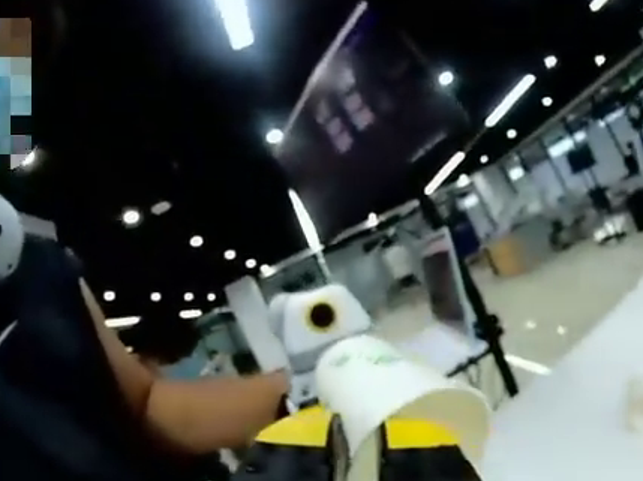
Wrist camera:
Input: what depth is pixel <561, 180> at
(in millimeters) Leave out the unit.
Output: 4210
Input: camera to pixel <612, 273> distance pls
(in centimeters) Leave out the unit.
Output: 235.1
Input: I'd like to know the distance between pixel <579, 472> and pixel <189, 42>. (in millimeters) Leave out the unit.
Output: 2485
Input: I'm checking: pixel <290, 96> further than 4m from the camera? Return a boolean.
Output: False
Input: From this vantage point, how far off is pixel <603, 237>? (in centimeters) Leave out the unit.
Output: 337.1
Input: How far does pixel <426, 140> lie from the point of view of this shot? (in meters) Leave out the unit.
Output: 0.535
